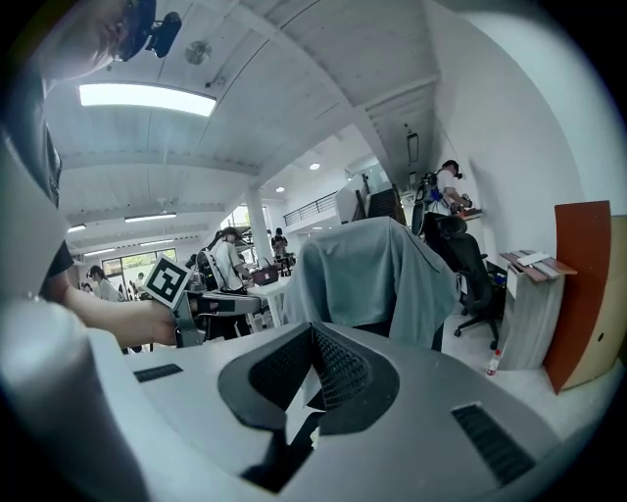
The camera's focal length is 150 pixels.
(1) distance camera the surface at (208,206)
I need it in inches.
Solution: The camera is 139.0 in from the surface at (208,206).
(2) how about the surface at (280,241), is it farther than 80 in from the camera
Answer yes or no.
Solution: yes
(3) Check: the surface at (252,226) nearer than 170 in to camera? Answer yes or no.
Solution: yes
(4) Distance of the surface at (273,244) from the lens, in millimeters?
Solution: Roughly 4494 mm.
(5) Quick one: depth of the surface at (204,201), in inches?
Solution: It's 128.8 in away.
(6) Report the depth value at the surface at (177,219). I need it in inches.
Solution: I'd estimate 139.4 in.
